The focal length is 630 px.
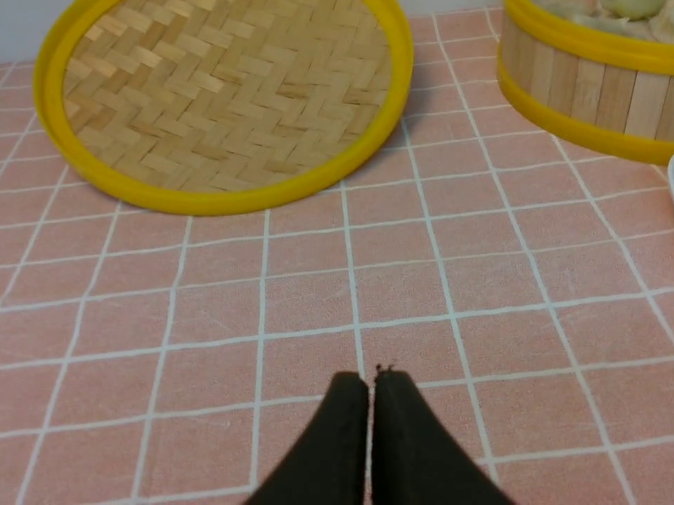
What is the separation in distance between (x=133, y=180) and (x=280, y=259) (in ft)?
0.39

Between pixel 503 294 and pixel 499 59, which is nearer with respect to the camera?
pixel 503 294

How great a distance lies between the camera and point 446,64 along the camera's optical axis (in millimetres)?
514

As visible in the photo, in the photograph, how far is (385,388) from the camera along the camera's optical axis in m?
0.10

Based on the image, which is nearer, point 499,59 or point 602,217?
point 602,217

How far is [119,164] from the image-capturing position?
415mm

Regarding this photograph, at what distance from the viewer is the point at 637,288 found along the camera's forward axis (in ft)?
1.02

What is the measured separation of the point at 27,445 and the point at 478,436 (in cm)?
19.4

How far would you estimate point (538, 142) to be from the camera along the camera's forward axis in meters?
0.42

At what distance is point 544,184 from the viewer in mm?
384

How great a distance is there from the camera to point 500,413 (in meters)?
0.27

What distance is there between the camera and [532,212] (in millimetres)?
367

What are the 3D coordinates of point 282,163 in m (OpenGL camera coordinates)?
(-0.036, 0.058, -0.417)

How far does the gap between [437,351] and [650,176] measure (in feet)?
0.62

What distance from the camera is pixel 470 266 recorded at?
0.34 metres

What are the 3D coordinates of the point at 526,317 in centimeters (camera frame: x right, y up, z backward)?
(9.3, -3.2, -30.6)

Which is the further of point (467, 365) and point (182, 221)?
point (182, 221)

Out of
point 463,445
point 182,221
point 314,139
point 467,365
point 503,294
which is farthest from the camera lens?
point 314,139

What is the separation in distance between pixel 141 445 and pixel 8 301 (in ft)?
0.44

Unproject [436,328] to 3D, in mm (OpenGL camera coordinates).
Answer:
(48, -37, -307)

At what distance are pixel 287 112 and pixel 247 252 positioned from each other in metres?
0.14

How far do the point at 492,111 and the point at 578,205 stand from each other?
11.8cm

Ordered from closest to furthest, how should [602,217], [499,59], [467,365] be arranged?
[467,365] → [602,217] → [499,59]
